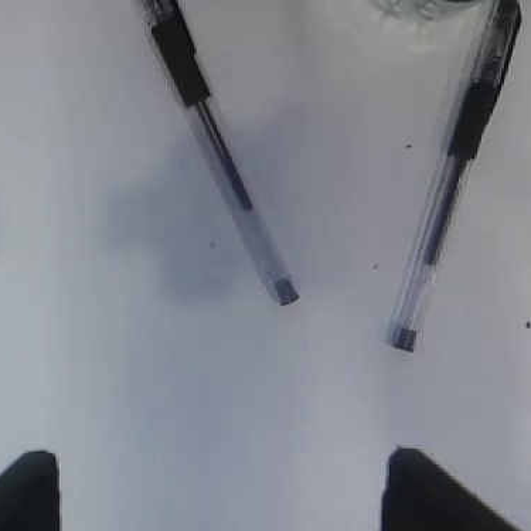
Before grasping the pen at pixel (170, 31), what lateral and vertical alignment move is needed?
[A] 1.8 cm left, then 7.8 cm down
[B] 1.8 cm left, then 7.8 cm up
B

Question for the scene: gripper goes 10 cm ahead in its facing direction — is the pen at pixel (170, 31) still beyond it?
[A] No
[B] Yes
B

